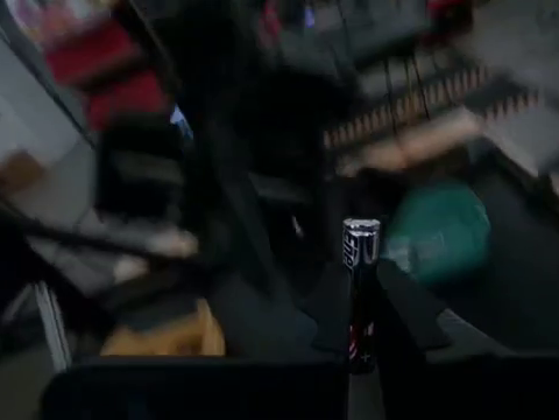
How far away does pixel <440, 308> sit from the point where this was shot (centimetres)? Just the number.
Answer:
7.2
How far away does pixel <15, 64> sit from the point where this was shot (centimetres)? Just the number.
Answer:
388.2
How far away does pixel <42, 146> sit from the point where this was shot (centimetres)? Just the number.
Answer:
422.0
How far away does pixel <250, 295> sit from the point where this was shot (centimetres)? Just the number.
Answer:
56.4
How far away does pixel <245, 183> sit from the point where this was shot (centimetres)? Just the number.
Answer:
18.7
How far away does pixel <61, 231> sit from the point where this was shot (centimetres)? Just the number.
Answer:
58.2
